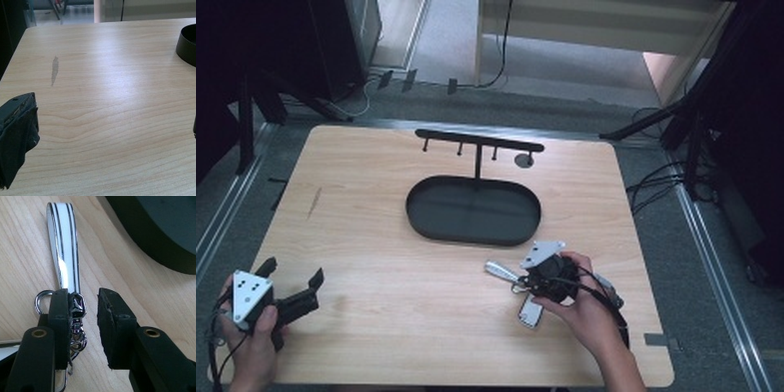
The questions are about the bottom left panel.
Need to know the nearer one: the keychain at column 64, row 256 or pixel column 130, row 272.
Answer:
keychain at column 64, row 256
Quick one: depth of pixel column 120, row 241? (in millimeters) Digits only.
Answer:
165
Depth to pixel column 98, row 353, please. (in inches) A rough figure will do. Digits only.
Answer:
6
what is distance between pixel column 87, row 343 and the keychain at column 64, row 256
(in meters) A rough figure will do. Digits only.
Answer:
0.07
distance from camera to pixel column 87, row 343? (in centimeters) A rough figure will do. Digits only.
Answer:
14
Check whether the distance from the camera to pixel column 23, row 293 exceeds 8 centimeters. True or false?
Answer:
True
